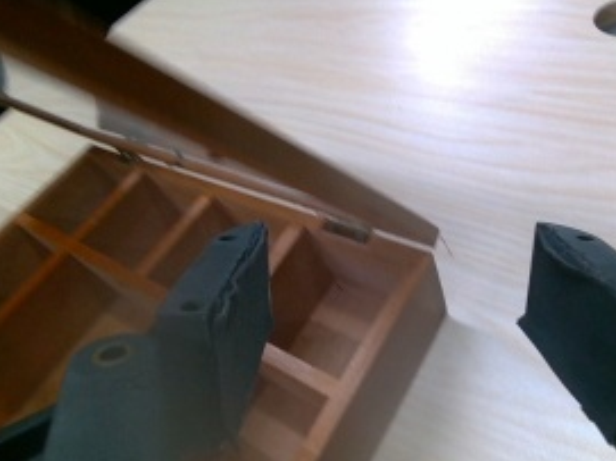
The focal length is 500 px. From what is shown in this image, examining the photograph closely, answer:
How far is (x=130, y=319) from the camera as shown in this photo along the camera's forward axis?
303 mm

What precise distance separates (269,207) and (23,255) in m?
0.173

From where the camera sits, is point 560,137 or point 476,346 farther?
point 560,137

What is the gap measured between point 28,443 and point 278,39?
44.6cm

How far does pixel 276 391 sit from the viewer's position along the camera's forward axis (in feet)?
0.777

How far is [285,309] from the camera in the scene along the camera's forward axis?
241mm

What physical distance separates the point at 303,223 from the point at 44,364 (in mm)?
175

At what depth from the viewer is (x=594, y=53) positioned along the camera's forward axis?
12.21 inches

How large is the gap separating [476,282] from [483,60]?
0.611ft

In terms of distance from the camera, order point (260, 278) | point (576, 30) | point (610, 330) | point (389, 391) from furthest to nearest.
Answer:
point (576, 30) > point (389, 391) > point (260, 278) > point (610, 330)

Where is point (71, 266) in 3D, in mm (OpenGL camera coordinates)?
(-133, -21, -294)

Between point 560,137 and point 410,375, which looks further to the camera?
point 560,137

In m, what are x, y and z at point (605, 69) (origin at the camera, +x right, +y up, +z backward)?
(0.191, 0.104, -0.298)

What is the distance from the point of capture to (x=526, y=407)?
0.654ft

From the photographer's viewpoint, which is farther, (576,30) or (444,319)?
(576,30)

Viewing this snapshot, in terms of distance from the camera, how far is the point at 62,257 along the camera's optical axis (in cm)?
29.1

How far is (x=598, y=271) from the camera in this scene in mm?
75

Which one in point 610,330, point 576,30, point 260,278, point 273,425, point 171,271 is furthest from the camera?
point 576,30

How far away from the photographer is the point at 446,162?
0.975 ft

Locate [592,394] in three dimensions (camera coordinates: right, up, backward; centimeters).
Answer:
(4.6, -2.7, -7.6)

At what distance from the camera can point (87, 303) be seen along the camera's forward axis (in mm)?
303

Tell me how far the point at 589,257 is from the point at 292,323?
0.182m

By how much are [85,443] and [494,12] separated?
0.413 meters
